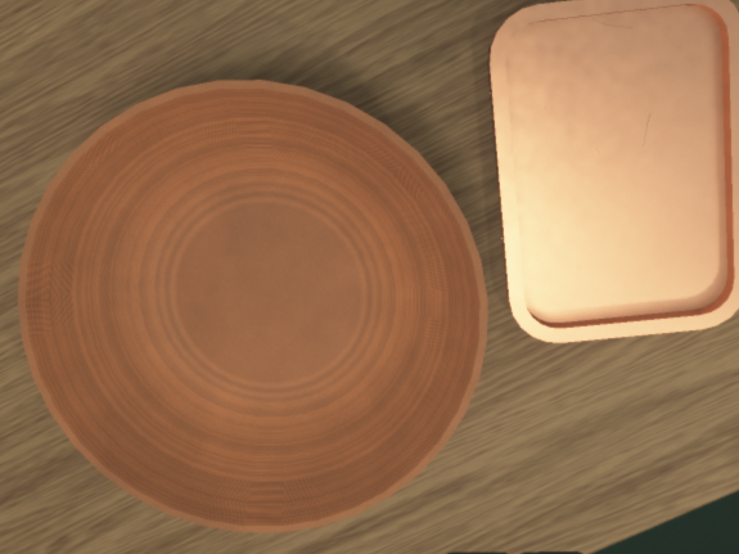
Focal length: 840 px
[request] Compute the depth of the bowl at 252,306 in camera coordinates.
[reply] About 36.0 centimetres
[request] Is the tray at 622,163 less than 20 centimetres from the camera? (Y/N)
[reply] N
[request] For the log: distance between the spot at 554,277 and the tray at 622,163?
[reply] About 5.4 centimetres
[request] Please tell me the depth of the spot at 402,413 as seen from the camera.
[reply] About 34.9 centimetres
[request] Where along the depth axis is the spot at 674,498, counting from the camera?
[reply] About 37.5 centimetres
[request] What depth does the camera see the spot at 174,474 at?
[reply] About 35.3 centimetres
[request] Tell me if the spot at 738,463 is beyond 70 centimetres from the camera. (Y/N)
[reply] N
